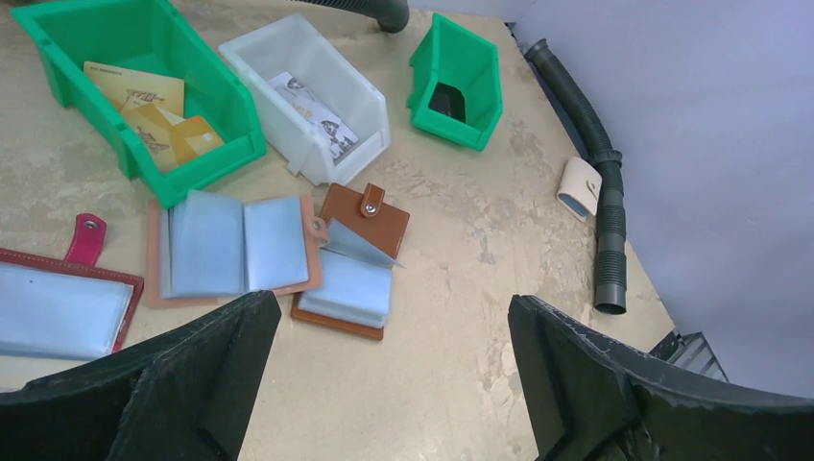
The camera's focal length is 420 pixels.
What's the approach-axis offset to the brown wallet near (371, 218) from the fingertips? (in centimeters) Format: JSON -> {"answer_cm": 24.9}
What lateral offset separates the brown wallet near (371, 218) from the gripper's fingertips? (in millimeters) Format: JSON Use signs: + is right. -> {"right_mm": -39}
